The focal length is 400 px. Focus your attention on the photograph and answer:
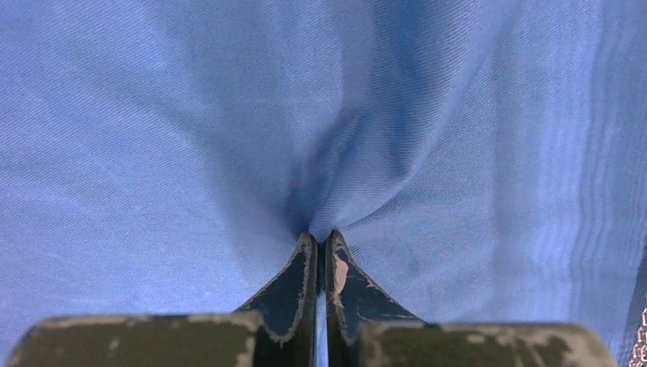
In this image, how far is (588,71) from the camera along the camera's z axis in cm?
12.7

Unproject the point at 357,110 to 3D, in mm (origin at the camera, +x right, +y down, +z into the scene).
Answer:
(11, -24, 130)

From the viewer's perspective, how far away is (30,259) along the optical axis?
0.151m

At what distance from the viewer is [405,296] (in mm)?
166

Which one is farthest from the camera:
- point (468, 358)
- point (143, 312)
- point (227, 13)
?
point (143, 312)

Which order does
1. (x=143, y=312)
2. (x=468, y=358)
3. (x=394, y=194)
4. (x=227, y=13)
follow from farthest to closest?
(x=143, y=312) > (x=394, y=194) > (x=227, y=13) > (x=468, y=358)

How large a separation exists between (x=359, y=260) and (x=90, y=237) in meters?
0.101

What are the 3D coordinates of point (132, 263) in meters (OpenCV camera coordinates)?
(-0.073, 0.031, 0.153)

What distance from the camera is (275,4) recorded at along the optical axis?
113 millimetres

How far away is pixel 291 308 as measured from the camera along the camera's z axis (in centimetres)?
7.9

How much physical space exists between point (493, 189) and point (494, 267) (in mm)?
37

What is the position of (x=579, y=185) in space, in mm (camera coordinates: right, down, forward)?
(94, 1, 145)

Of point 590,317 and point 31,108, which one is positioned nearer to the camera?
point 31,108

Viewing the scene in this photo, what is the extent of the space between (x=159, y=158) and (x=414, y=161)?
8.5 cm

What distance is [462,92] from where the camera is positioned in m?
0.126

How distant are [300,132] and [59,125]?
0.253 ft

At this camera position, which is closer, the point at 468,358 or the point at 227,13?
the point at 468,358

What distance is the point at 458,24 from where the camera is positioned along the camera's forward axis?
11.2cm

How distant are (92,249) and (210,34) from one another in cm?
9.3

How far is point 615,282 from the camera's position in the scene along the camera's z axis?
16.8 cm

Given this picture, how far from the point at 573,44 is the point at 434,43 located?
0.046 m

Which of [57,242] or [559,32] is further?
[57,242]

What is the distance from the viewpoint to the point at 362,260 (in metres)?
0.157
